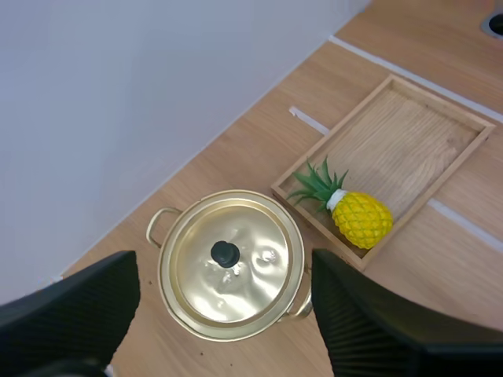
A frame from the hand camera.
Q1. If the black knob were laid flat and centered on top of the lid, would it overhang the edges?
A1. no

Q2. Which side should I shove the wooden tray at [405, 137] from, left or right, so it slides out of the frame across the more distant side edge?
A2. right

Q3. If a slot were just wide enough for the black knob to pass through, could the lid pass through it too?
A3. no

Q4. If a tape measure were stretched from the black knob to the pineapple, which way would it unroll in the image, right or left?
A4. right

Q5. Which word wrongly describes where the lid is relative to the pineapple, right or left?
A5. right

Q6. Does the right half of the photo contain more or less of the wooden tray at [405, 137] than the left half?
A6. more

